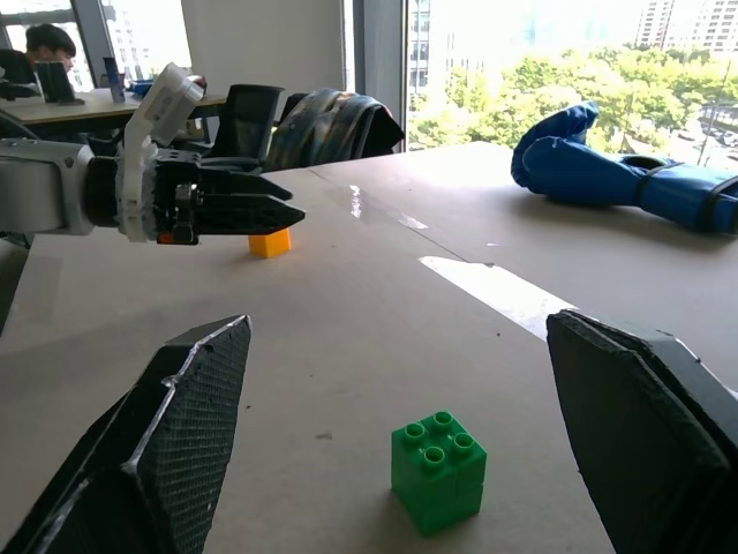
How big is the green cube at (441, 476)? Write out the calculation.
Physical size ≈ 4.8 cm
Edges: (415, 422), (463, 520)
Size in the image = √((463 − 415)² + (520 − 422)²) = 109 px
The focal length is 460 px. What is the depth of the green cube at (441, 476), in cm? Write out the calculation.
Distance from the camera = focal length × physical size / size in the image = 460 × 4.8 / 109 = 20.3 cm
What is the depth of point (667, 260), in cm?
42.9
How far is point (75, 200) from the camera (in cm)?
32.3
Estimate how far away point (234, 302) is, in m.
0.38
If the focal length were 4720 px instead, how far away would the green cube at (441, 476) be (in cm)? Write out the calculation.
Distance from the camera = focal length × physical size / size in the image = 4720 × 4.8 / 109 = 207.9 cm
